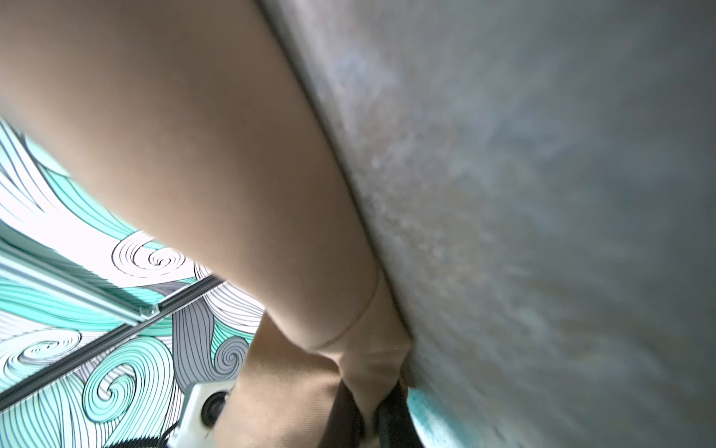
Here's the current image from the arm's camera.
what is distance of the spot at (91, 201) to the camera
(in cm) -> 46.9 cm.
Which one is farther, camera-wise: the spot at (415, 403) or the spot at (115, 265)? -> The spot at (115, 265).
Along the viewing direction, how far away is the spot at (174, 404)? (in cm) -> 64.1 cm.
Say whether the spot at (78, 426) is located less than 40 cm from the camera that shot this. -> No.
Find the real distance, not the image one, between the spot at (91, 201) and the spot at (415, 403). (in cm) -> 64.9 cm.
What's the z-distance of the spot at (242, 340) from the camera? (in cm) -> 70.8 cm.
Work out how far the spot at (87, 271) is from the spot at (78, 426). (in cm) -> 37.6 cm.
